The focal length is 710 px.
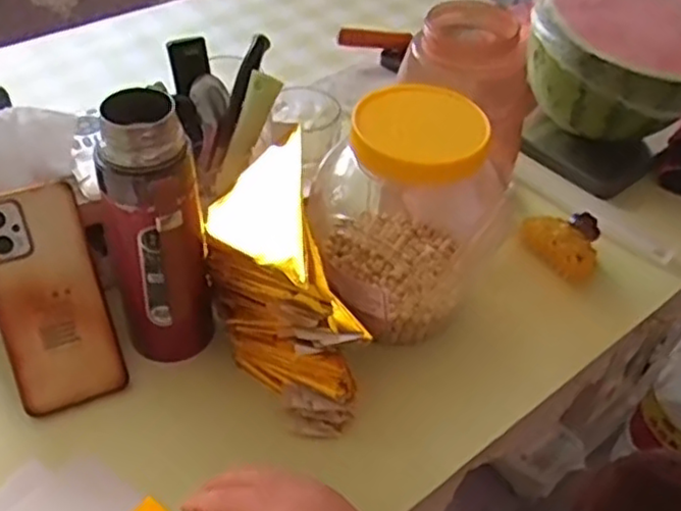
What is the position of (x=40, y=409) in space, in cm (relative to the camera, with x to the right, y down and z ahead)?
(-22.1, 11.3, 52.4)

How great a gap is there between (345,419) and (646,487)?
453 millimetres

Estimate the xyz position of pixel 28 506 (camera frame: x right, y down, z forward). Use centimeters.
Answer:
(-20.8, 16.7, 47.4)

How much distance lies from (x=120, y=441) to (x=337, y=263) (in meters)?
0.21

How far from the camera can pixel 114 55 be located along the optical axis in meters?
0.92

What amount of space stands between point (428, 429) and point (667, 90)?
0.39 metres

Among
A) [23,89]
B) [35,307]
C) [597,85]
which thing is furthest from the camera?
[23,89]

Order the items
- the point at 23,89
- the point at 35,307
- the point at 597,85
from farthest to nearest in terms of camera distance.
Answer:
1. the point at 23,89
2. the point at 597,85
3. the point at 35,307

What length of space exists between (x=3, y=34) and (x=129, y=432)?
103.7 centimetres

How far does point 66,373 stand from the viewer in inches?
20.76

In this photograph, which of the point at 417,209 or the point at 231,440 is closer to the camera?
the point at 231,440

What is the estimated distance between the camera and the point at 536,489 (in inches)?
33.20

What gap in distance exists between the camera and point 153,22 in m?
0.98

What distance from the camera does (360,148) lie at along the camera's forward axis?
48.7cm

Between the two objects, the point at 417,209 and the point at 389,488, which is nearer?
the point at 389,488

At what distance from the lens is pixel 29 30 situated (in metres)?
1.33

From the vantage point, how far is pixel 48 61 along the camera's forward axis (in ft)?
2.93

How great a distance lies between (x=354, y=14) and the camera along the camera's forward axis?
39.38 inches

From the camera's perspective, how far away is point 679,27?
2.257 feet

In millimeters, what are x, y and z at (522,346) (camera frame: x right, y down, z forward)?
(154, 77, 602)

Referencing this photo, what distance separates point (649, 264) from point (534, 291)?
13.1 cm

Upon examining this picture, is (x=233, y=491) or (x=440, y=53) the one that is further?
(x=440, y=53)

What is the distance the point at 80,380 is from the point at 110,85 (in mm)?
456
